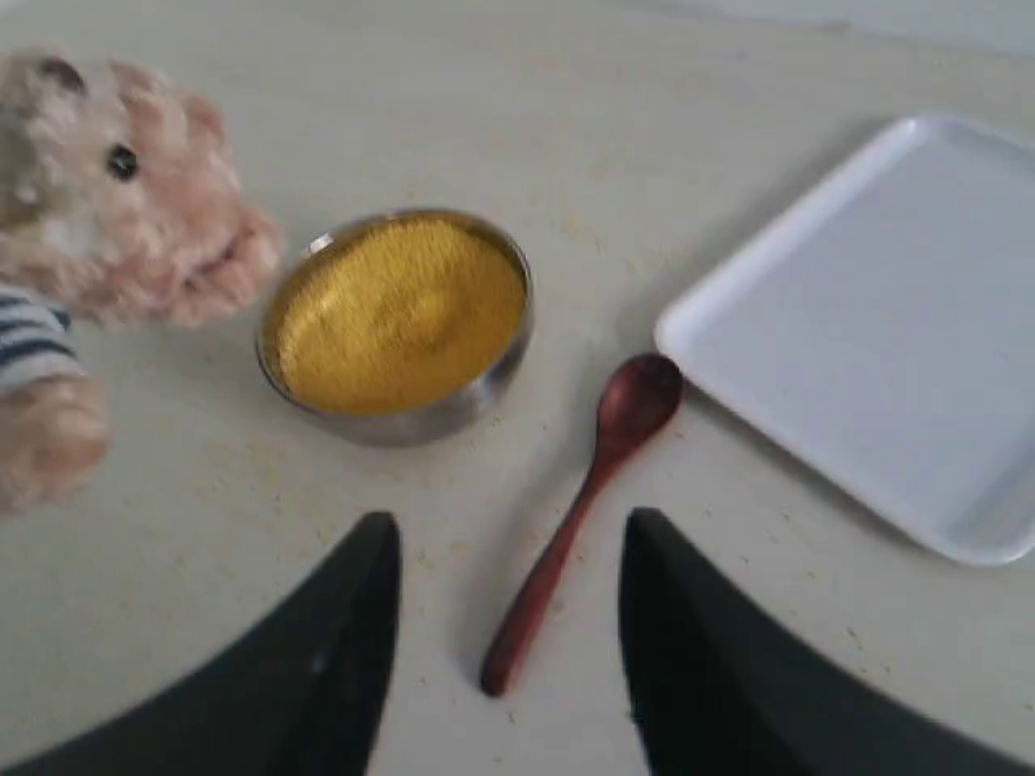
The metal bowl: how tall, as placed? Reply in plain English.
Its top is 5.9cm up.
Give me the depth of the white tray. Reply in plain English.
It's about 41.6cm away.
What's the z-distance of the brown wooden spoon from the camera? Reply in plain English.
It's 40.3cm away.
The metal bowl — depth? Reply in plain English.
Around 36.7cm.
